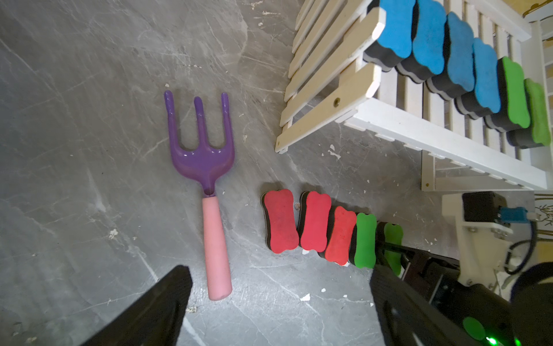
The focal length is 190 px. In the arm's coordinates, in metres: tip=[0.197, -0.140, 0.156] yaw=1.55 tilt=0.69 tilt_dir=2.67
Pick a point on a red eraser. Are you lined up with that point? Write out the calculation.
Red eraser: pixel (277, 201)
Going straight down, the gripper lands at: (236, 228)
Error right in the picture ≈ 0.047 m
Error up in the picture ≈ 0.032 m
Picture right, in the arm's axes = (cos(yaw), sin(yaw)) = (cos(1.55), sin(1.55)) = (0.021, 1.000)
Picture up, in the arm's axes = (-sin(yaw), cos(yaw)) = (-1.000, 0.021)
Move = error right * picture right + error up * picture up = 0.047 * (0.021, 1.000) + 0.032 * (-1.000, 0.021) = (-0.031, 0.048) m
New position = tip + move = (0.197, -0.140) + (-0.031, 0.048) = (0.166, -0.092) m
Distance to move = sqrt((-0.031)^2 + 0.048^2) = 0.057 m
Lined up (within 0.02 m)? 0.057 >= 0.02, so no
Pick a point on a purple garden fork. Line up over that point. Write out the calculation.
Purple garden fork: pixel (204, 163)
Going straight down, the gripper lands at: (236, 228)
Error right in the picture ≈ -0.040 m
Error up in the picture ≈ 0.073 m
Picture right, in the arm's axes = (cos(yaw), sin(yaw)) = (cos(1.55), sin(1.55)) = (0.021, 1.000)
Picture up, in the arm's axes = (-sin(yaw), cos(yaw)) = (-1.000, 0.021)
Move = error right * picture right + error up * picture up = -0.040 * (0.021, 1.000) + 0.073 * (-1.000, 0.021) = (-0.074, -0.038) m
New position = tip + move = (0.197, -0.140) + (-0.074, -0.038) = (0.123, -0.178) m
Distance to move = sqrt((-0.074)^2 + (-0.038)^2) = 0.083 m
Already lined up (within 0.02 m)? 0.083 >= 0.02, so no
